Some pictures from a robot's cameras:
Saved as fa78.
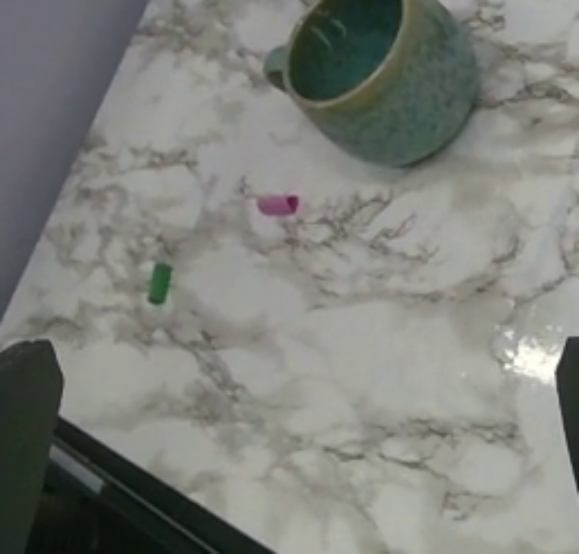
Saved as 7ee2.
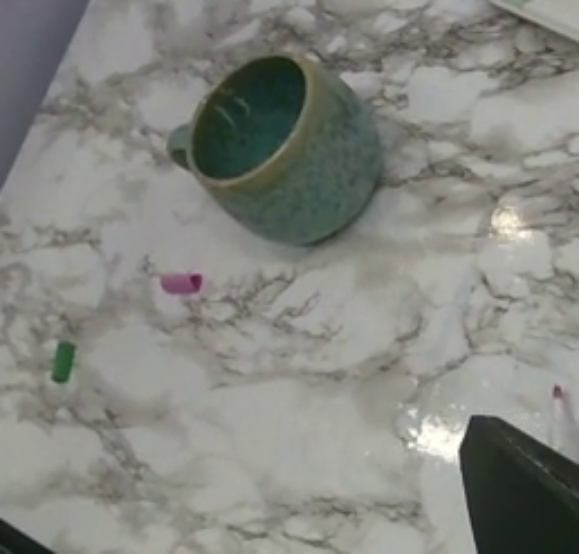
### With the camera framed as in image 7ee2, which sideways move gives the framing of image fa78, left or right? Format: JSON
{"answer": "left"}

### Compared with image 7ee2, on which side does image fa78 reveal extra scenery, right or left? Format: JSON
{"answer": "left"}

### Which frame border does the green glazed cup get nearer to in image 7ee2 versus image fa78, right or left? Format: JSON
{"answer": "left"}

